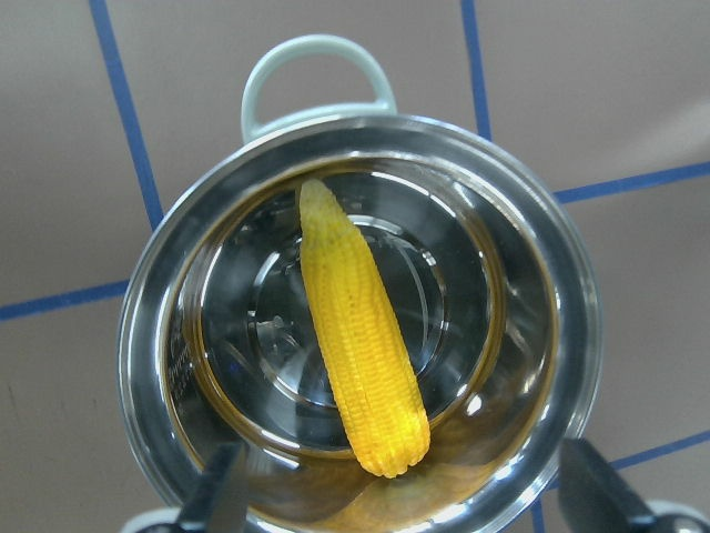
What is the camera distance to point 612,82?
0.37 m

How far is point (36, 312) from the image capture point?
0.34 m

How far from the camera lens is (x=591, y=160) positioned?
379mm

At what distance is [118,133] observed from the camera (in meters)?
0.33

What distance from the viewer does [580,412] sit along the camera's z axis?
0.27 m

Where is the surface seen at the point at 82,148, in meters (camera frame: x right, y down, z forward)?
(-0.178, -0.075, 0.328)

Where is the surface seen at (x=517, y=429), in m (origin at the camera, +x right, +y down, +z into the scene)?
(0.089, 0.092, 0.290)

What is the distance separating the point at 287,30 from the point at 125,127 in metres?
0.12

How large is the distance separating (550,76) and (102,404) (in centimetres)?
39.2

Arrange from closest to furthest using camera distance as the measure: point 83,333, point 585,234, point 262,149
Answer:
point 262,149
point 83,333
point 585,234

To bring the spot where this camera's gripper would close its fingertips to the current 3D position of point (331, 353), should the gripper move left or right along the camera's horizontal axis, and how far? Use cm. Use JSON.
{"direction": "left", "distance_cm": 2.8}

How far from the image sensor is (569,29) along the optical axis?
359 mm

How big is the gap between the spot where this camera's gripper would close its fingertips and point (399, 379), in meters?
0.13

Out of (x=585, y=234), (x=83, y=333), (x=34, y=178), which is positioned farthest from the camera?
(x=585, y=234)

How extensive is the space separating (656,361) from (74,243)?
1.466 feet

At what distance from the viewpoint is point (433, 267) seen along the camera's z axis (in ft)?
1.08

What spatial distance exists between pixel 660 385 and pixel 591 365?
0.21 metres

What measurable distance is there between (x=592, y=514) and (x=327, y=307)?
0.18 metres

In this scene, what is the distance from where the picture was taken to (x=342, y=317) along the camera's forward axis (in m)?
0.28

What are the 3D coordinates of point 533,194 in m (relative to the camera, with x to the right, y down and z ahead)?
(0.083, -0.034, 0.246)

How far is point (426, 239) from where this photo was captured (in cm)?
32.4

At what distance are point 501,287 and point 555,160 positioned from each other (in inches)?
4.86

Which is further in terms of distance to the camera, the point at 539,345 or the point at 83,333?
the point at 83,333

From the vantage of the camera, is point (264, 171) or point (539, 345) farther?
point (539, 345)

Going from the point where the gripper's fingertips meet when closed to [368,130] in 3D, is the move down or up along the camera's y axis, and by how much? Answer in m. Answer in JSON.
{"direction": "up", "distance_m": 0.118}

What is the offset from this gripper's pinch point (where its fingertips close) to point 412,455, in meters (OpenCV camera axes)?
(0.019, 0.052, 0.138)

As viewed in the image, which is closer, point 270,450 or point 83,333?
point 270,450
